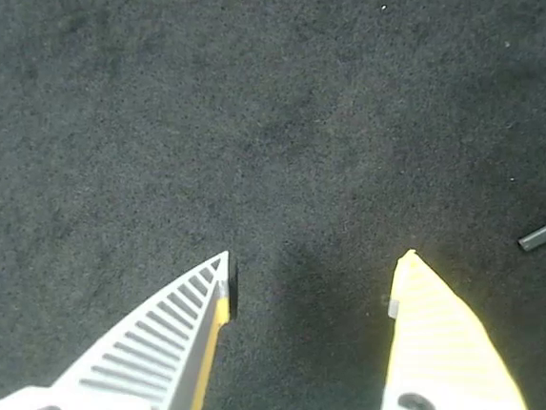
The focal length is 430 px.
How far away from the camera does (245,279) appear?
0.531ft

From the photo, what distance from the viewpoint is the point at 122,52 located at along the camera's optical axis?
6.37 inches

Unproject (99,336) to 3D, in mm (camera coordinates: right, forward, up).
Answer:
(-66, 165, -50)

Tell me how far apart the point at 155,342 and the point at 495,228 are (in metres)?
0.126

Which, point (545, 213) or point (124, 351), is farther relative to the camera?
point (545, 213)

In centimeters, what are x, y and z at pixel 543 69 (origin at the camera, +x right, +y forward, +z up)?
(9.6, 15.7, 4.8)

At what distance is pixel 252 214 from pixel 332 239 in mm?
31

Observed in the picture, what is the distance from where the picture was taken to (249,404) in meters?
0.163

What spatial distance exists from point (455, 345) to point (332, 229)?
7.3cm

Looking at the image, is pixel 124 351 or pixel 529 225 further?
pixel 529 225

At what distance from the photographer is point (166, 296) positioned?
10.6 cm

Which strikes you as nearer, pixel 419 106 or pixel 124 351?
pixel 124 351

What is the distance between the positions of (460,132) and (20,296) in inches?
6.92

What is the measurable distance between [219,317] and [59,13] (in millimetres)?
132

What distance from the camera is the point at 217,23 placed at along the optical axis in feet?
0.525

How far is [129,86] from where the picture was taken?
0.532 ft

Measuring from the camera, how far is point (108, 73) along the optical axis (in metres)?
0.162

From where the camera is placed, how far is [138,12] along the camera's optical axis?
161mm

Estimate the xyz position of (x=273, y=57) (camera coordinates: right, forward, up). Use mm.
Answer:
(0, 160, 54)

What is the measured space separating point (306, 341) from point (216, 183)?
2.65 inches

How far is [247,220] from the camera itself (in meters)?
0.162
